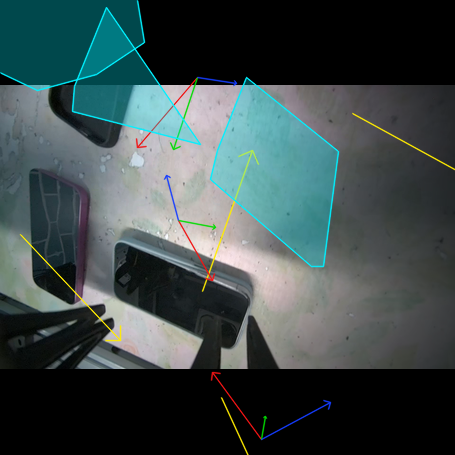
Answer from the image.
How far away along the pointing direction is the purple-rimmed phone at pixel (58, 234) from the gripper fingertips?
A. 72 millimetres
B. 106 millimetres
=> B
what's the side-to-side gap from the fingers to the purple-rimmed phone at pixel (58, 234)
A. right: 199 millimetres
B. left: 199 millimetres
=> B
